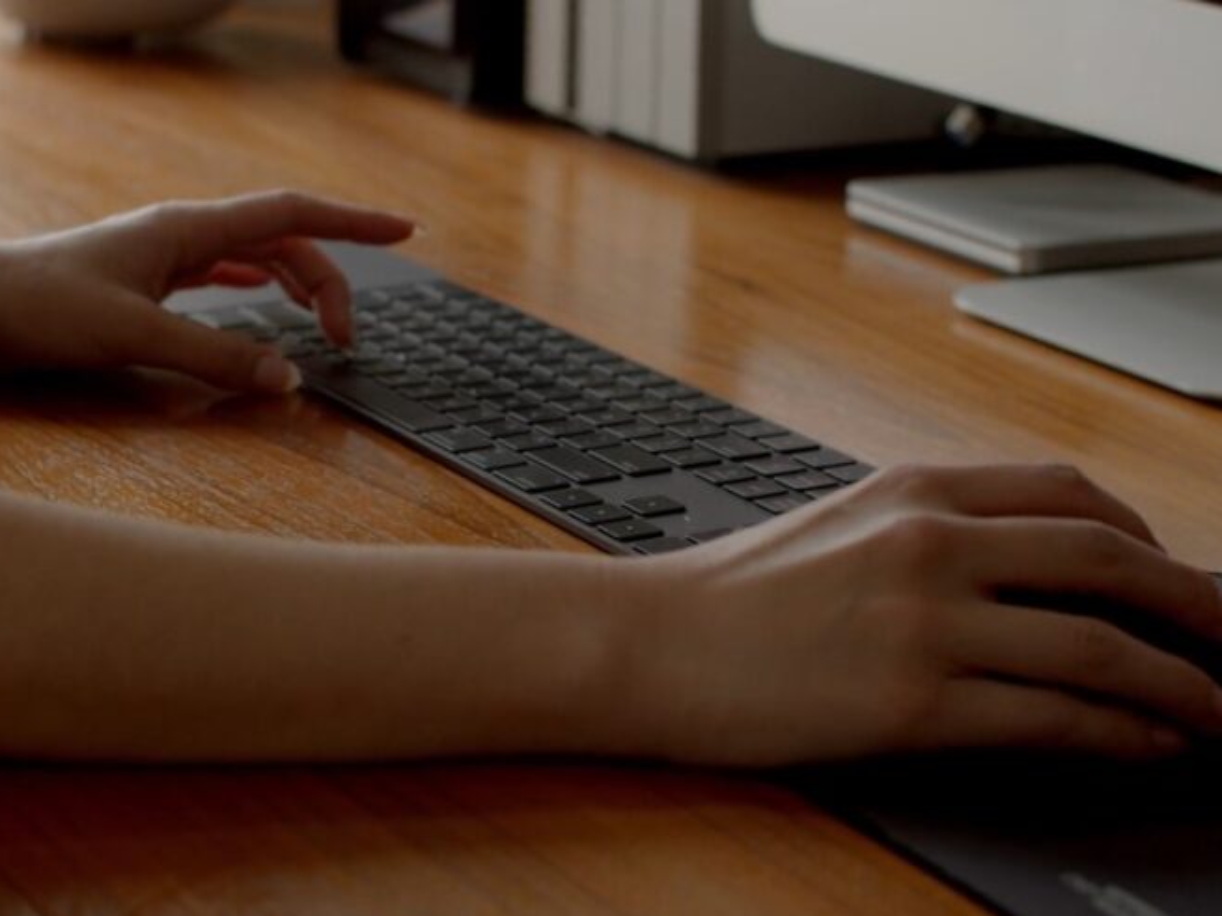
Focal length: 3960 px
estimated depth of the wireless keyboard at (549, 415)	1.3 metres
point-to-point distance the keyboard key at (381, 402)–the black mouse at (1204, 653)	0.4 metres
